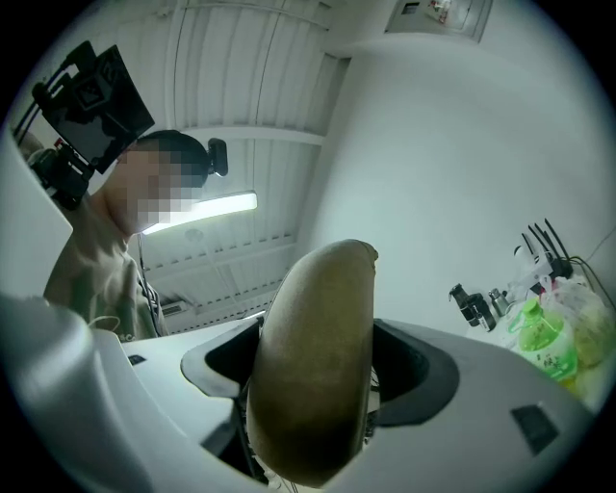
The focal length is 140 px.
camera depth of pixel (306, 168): 1.77 metres
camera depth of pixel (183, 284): 2.18 metres
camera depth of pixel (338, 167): 1.34 metres
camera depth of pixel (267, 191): 1.77 metres
